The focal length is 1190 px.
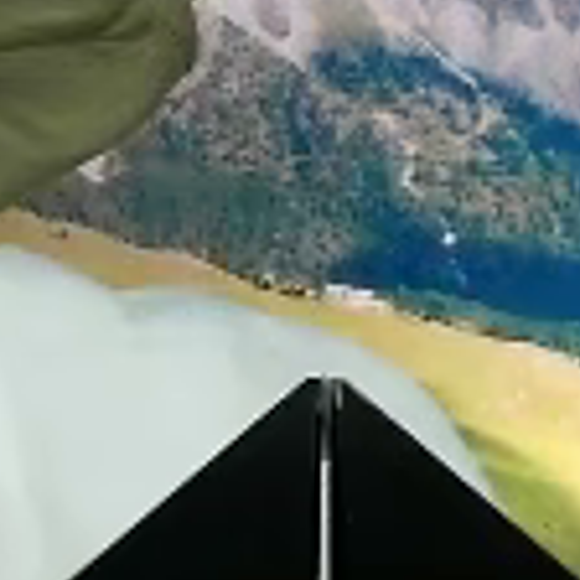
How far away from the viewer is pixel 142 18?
0.67 metres

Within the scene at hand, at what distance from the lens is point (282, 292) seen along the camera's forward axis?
59.8cm

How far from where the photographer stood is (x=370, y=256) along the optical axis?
594 mm

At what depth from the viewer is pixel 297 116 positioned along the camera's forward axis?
0.65 metres

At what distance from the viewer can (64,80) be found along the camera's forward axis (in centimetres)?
65.1

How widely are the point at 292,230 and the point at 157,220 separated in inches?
3.04

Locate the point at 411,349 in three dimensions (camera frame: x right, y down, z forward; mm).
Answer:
(58, 28, 560)

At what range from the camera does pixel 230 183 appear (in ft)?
2.09

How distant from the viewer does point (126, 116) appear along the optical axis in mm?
665

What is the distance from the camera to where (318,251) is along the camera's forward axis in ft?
1.98

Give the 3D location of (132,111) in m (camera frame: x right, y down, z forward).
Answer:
(-0.088, -0.100, 0.667)

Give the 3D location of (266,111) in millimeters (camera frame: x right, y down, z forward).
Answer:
(-13, -99, 658)

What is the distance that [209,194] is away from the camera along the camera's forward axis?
638 millimetres

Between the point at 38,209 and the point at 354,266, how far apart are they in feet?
0.60
